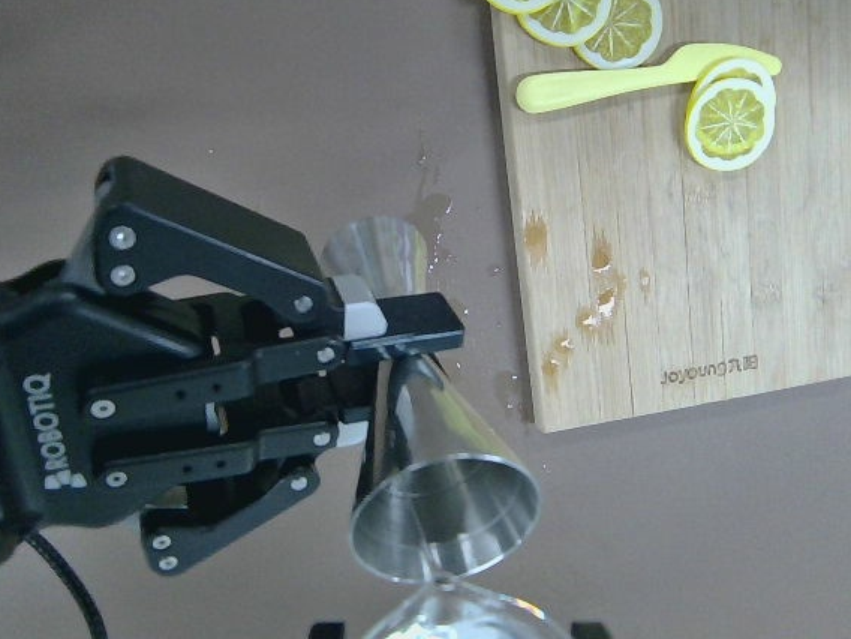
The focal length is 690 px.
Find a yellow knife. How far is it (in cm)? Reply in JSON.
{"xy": [558, 90], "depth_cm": 41.5}
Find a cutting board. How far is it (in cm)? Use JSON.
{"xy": [685, 285], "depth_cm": 45.6}
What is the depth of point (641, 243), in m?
0.45
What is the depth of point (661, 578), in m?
0.51
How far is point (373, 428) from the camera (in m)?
0.19
